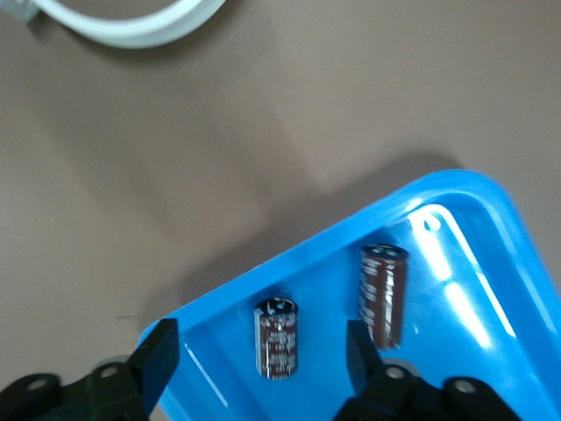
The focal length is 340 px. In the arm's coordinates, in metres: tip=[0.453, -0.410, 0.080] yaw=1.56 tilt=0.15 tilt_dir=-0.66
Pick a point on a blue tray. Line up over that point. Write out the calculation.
Blue tray: at (491, 188)
Going straight down, the gripper lands at: (278, 278)
Error right in the image ~ 0.120 m
Error up in the image ~ 0.069 m
Image right, in the arm's axes = (cos(yaw), sin(yaw)) = (cos(1.56), sin(1.56)) = (0.011, 1.000)
Image up, in the arm's axes = (-sin(yaw), cos(yaw)) = (-1.000, 0.011)
Move = error right * image right + error up * image up = 0.120 * (0.011, 1.000) + 0.069 * (-1.000, 0.011) = (-0.068, 0.121) m
New position = tip + move = (0.453, -0.410) + (-0.068, 0.121) = (0.385, -0.289) m
Length of the move = sqrt((-0.068)**2 + 0.121**2) = 0.139 m
Lined up to begin with (within 0.02 m)? 0.139 >= 0.02, so no
